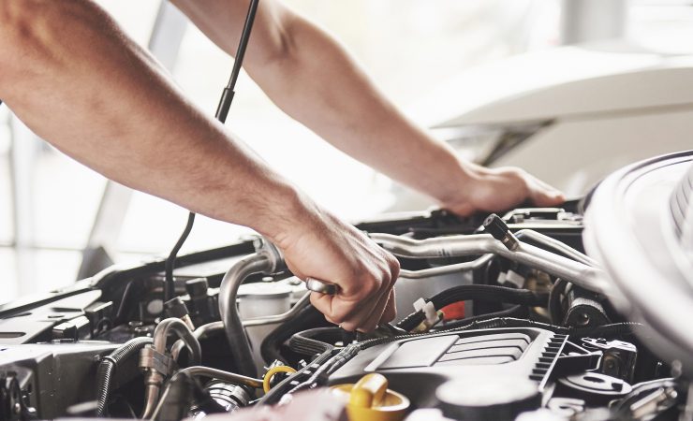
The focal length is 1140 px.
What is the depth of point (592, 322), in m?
1.209
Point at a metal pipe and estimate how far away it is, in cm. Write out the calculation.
Location: (497, 249)
Endpoints: (370, 236), (600, 273)
Size in the image = √((600 − 370)² + (273 − 236)²) = 233 px
Actual size ≈ 27.3 cm
Depth = focal length × actual size / size in the image = 1140 × 27.3 / 233 = 133.6 cm
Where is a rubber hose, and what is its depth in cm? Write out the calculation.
Location: (110, 370)
Endpoints: (96, 415), (134, 338)
Size in the image = √((134 − 96)² + (415 − 338)²) = 86 px
Actual size ≈ 8.7 cm
Depth = focal length × actual size / size in the image = 1140 × 8.7 / 86 = 115.3 cm
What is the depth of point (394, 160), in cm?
178.5
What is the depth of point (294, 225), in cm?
118.8
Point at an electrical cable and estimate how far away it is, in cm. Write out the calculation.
Location: (476, 296)
Endpoints: (397, 324), (547, 296)
Size in the image = √((547 − 397)² + (324 − 296)²) = 153 px
Actual size ≈ 17.5 cm
Depth = focal length × actual size / size in the image = 1140 × 17.5 / 153 = 130.4 cm
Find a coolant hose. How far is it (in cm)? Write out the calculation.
Location: (232, 311)
Endpoints: (236, 370), (245, 256)
Size in the image = √((245 − 236)² + (370 − 256)²) = 114 px
Actual size ≈ 12.6 cm
Depth = focal length × actual size / size in the image = 1140 × 12.6 / 114 = 126.0 cm
